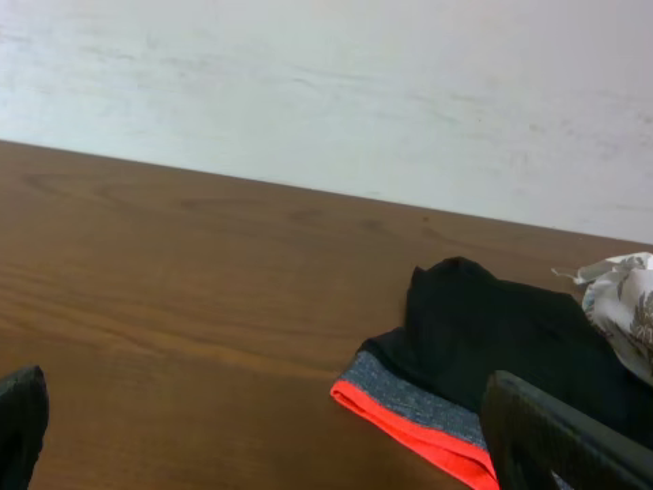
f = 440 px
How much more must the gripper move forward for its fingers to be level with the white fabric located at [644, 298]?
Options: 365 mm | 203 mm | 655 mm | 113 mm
203 mm
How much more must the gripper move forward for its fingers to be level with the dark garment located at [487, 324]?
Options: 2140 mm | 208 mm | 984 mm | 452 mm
208 mm
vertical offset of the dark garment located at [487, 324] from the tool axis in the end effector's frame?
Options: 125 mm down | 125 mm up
125 mm down
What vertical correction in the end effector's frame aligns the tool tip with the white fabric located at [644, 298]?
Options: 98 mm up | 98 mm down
98 mm down
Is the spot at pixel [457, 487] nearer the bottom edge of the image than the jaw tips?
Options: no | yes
yes
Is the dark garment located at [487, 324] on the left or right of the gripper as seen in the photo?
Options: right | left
right
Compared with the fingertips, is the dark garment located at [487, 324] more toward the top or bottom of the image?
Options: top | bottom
top
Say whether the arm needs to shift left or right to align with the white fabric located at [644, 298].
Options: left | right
right
